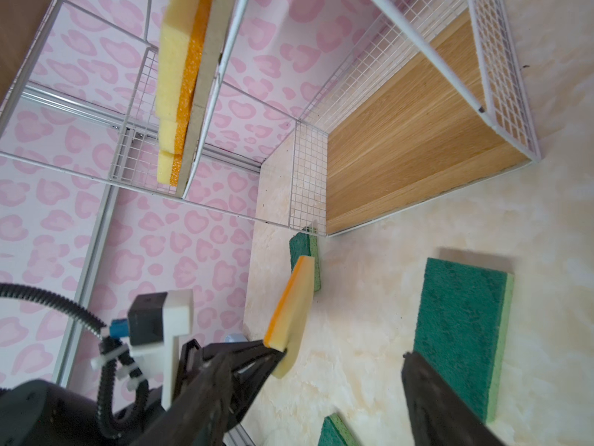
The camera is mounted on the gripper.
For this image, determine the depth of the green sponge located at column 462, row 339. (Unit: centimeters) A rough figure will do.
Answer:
20 centimeters
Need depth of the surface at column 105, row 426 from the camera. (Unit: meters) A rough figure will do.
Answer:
0.21 meters
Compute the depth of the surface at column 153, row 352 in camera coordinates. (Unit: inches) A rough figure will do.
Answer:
8 inches
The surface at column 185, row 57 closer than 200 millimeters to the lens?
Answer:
Yep
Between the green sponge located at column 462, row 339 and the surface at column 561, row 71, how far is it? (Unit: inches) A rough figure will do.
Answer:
9 inches
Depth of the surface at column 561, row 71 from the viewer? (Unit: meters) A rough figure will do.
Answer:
0.19 meters
